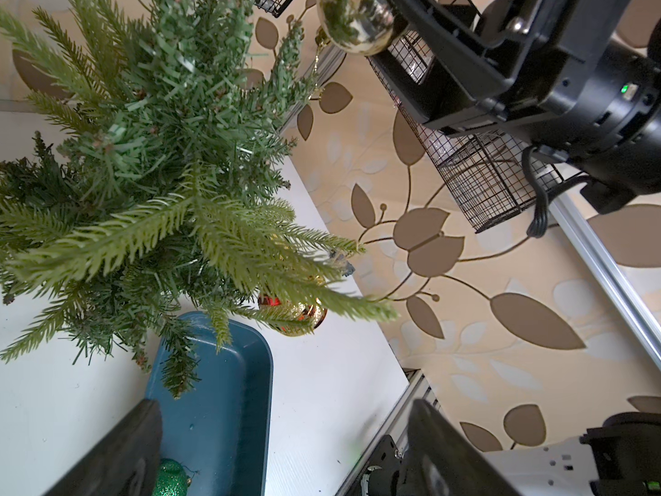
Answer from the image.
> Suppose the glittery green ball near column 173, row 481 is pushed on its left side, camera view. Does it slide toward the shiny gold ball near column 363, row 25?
yes
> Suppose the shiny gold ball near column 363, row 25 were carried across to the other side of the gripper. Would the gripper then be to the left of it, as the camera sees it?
no
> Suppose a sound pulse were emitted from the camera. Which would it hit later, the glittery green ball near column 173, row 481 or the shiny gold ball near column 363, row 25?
the glittery green ball
